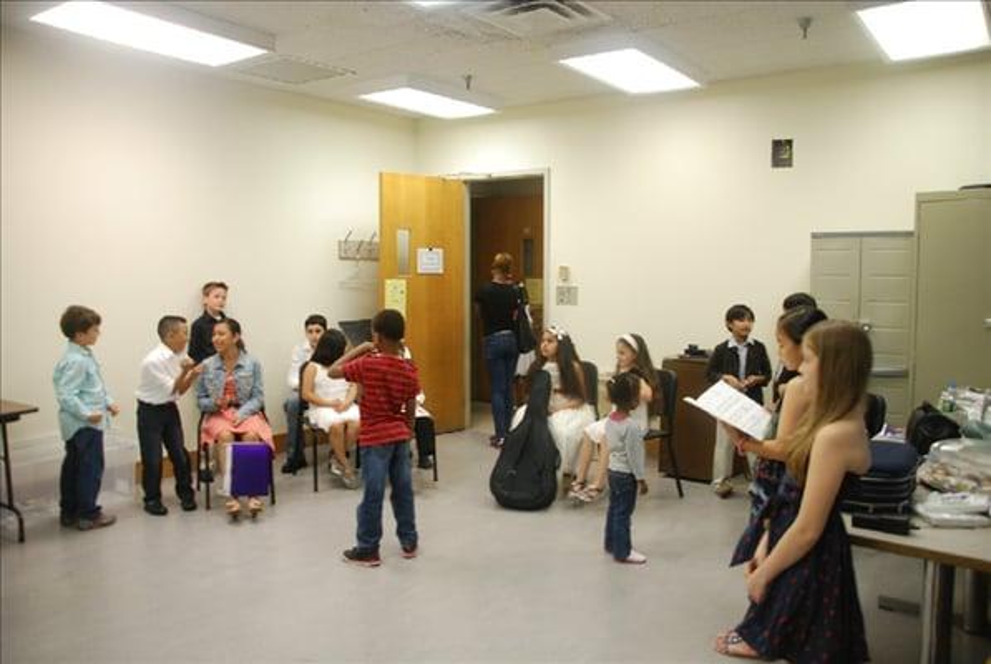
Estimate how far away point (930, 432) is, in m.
3.287
